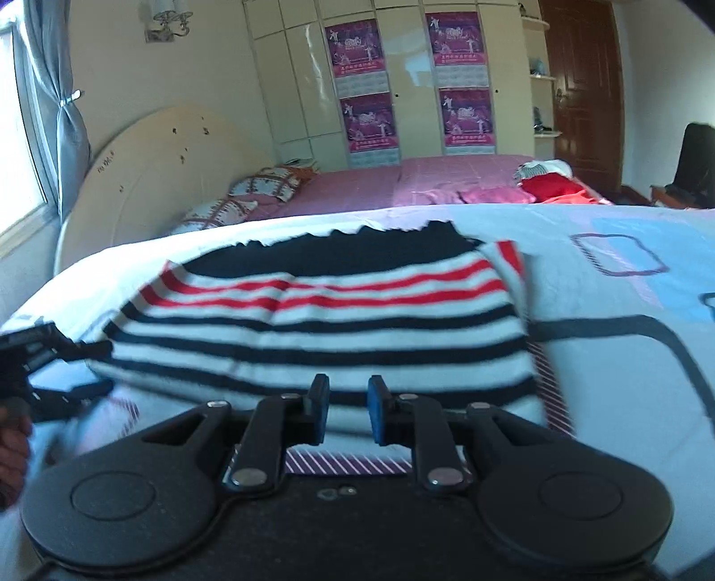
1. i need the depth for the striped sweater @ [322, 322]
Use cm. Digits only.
29.2
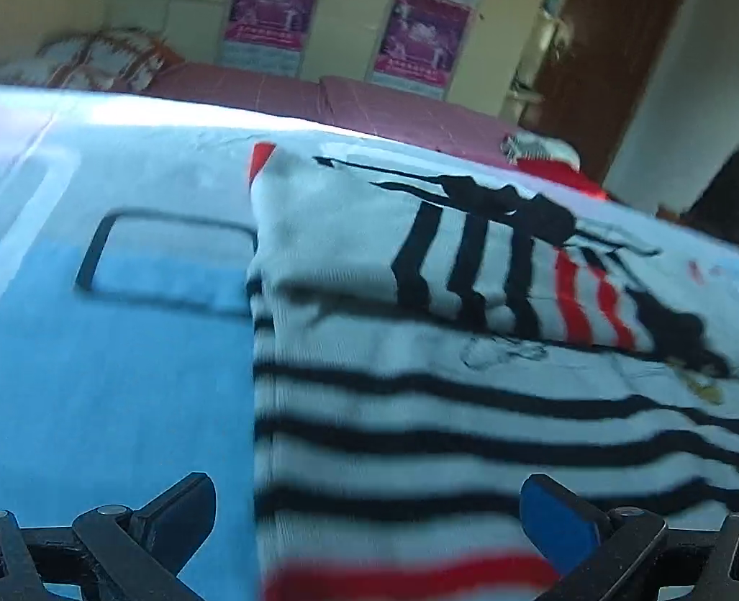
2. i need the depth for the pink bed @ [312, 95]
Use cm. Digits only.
189.4
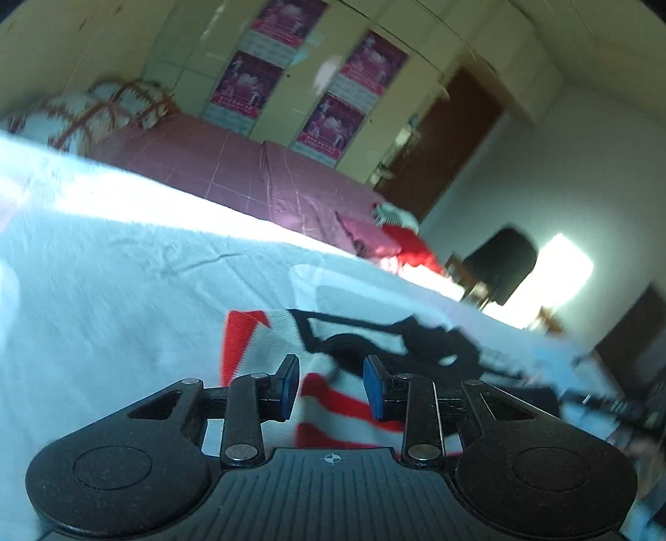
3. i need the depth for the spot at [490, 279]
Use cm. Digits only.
264.8
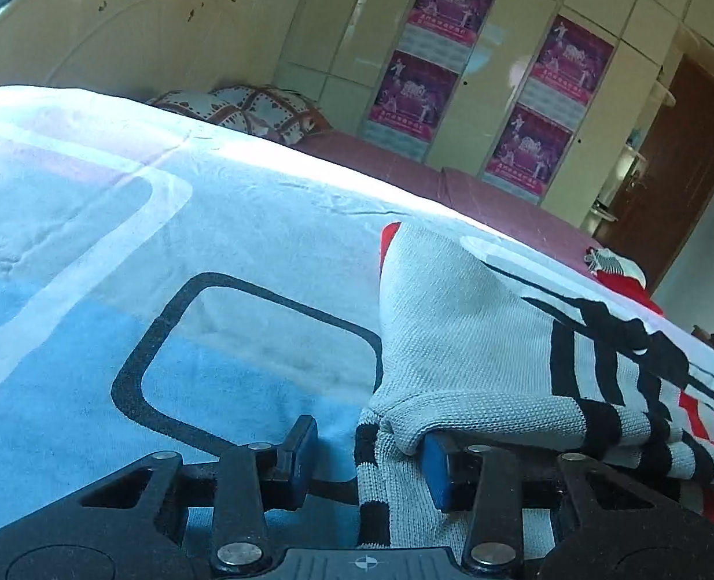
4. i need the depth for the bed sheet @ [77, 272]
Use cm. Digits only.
17.3
